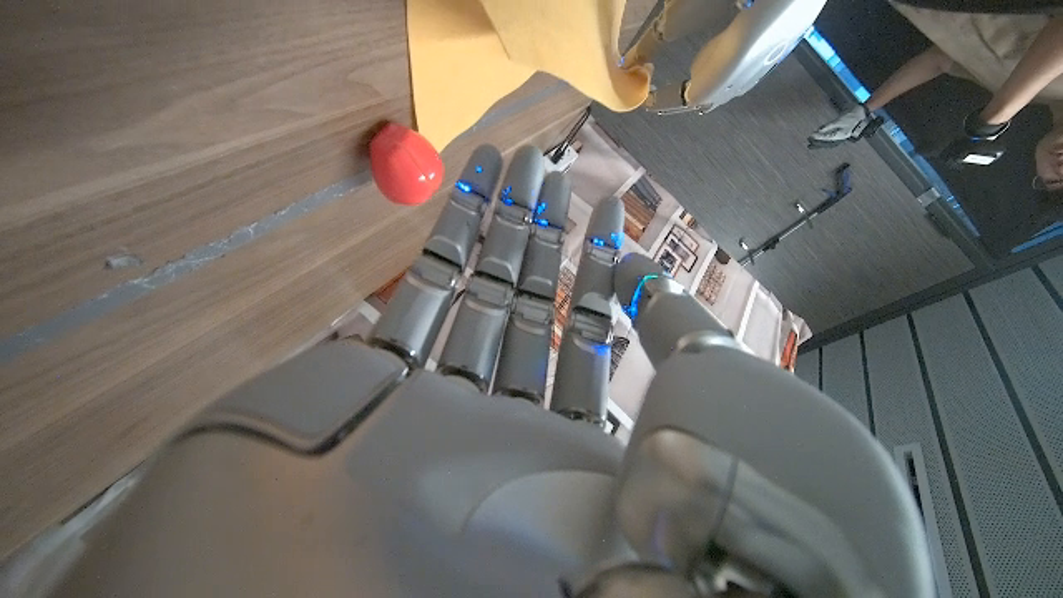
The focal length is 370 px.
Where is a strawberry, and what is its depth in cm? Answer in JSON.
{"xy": [404, 160], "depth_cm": 29.9}
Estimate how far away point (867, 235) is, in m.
1.698
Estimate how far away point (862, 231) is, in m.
1.697
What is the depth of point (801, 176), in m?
1.641
